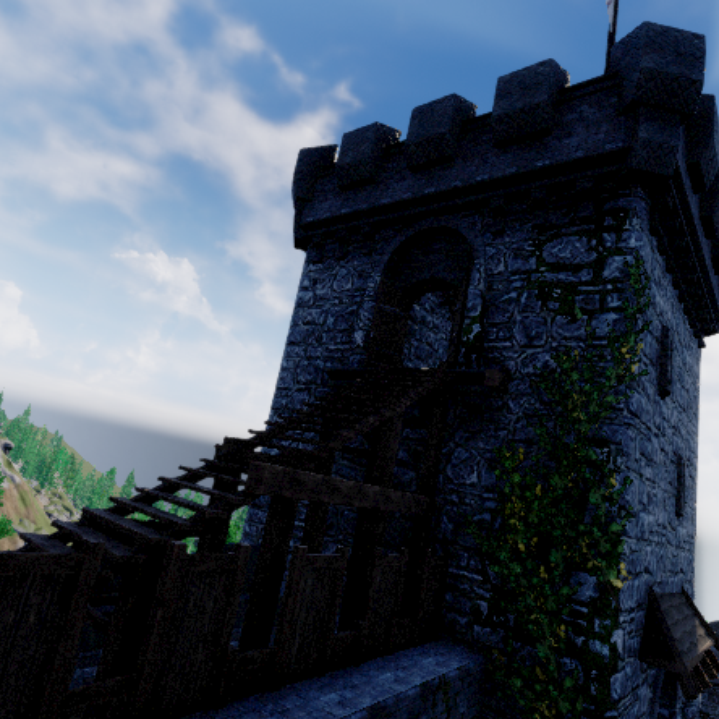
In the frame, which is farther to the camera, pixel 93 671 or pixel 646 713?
pixel 646 713

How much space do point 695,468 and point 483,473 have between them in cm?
970

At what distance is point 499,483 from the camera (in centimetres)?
1101

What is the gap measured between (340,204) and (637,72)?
8.21 metres

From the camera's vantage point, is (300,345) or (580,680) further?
(300,345)

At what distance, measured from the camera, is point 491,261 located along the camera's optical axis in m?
12.7

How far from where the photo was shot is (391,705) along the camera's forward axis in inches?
278

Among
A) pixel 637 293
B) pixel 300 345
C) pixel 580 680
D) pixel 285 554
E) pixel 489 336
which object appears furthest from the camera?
pixel 300 345

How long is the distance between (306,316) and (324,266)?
171cm

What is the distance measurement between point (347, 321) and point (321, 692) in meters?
9.85

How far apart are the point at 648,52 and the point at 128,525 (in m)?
12.9

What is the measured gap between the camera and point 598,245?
36.9ft

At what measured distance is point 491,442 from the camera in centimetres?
1137

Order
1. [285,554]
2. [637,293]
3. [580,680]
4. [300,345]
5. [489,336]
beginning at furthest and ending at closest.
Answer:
1. [300,345]
2. [489,336]
3. [637,293]
4. [580,680]
5. [285,554]

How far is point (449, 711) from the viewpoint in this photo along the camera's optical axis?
8.70 meters

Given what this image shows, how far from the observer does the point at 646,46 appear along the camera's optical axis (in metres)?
10.8

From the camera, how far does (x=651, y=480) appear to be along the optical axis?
455 inches

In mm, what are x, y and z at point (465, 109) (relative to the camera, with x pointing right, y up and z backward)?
(2881, 6891, -14148)

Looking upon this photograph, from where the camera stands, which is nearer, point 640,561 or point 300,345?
point 640,561

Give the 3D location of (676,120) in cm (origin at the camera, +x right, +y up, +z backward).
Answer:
(653, 498, -1093)

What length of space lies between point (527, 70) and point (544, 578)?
1135 cm

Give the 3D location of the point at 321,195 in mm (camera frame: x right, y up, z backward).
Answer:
(-1260, 5413, -16701)

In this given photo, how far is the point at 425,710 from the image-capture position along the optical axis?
7942mm
